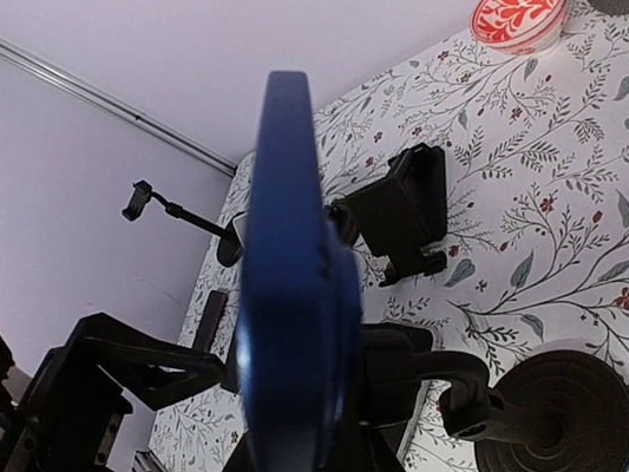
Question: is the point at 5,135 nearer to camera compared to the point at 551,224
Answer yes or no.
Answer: No.

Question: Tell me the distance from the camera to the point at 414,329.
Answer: Around 13.2 in.

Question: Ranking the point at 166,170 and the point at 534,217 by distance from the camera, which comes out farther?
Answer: The point at 166,170.

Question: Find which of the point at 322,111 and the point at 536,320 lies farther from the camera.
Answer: The point at 322,111.

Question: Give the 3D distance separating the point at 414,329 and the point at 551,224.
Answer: Around 5.7 in.

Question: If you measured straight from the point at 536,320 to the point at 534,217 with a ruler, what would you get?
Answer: Around 3.4 in.

